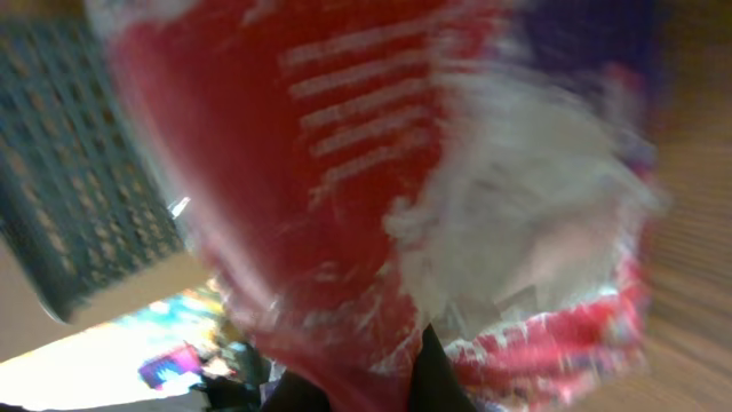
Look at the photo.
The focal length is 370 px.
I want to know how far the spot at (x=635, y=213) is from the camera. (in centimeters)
11.5 centimetres
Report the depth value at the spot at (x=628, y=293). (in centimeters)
12.5 centimetres
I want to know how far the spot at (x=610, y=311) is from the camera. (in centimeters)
12.9 centimetres
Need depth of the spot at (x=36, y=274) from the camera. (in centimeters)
48.6 centimetres
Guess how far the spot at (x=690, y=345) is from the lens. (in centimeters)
12.1 centimetres
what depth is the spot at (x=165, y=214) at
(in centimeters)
57.7 centimetres
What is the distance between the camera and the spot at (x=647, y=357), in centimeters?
13.4 centimetres
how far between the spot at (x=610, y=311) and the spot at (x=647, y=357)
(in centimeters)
2.5 centimetres
